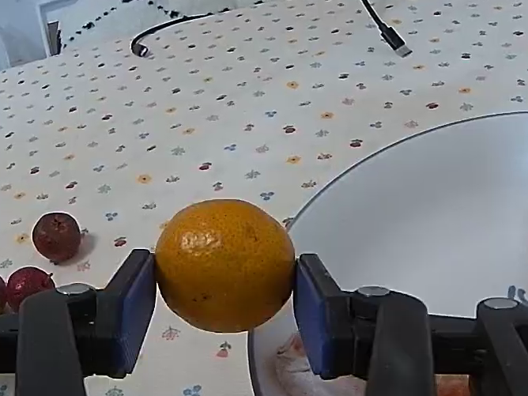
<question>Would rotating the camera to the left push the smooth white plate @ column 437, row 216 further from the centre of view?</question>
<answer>Yes.</answer>
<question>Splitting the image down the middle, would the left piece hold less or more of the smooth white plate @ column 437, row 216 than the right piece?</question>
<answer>Less.</answer>
